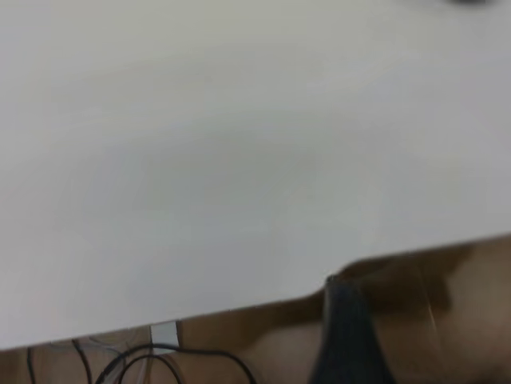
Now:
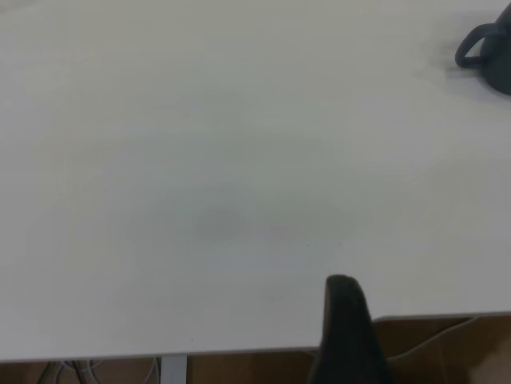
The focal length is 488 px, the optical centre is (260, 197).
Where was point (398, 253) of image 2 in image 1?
[368, 194]
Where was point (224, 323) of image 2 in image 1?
[200, 288]
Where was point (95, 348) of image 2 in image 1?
[70, 330]
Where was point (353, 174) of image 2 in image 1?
[316, 116]
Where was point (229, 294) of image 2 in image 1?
[202, 258]
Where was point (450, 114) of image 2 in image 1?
[412, 39]
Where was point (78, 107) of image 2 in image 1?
[10, 74]
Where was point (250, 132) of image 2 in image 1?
[202, 82]
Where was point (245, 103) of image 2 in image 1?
[193, 49]
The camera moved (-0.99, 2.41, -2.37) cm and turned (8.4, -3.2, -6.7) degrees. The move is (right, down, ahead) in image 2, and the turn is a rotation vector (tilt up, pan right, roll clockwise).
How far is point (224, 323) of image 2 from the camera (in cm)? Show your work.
Same point in image 1: (200, 288)
Lens distortion: small
With the camera's turn undone = (200, 288) rotated by (-8.4, 3.2, 6.7) degrees = (211, 357)
Parallax in y = 357 - 323 = 34 px
Pixels from centre = 357 - 197 = 160 px
Depth = (focal length * move down - pixels from centre * move ahead) / parallax = (488 * 2.41 - 160 * (-2.37)) / 34 = (1176.08 - (-379.2)) / 34 = 1555.28 / 34 = 45.7 cm
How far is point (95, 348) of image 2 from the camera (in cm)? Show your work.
Same point in image 1: (70, 330)
Lens distortion: small
With the camera's turn undone = (70, 330) rotated by (-8.4, 3.2, 6.7) degrees = (74, 384)
Parallax in y = 384 - 348 = 36 px
Pixels from centre = 384 - 197 = 187 px
Depth = (focal length * move down - pixels from centre * move ahead) / parallax = (488 * 2.41 - 187 * (-2.37)) / 36 = (1176.08 - (-443.19)) / 36 = 1619.27 / 36 = 45.0 cm
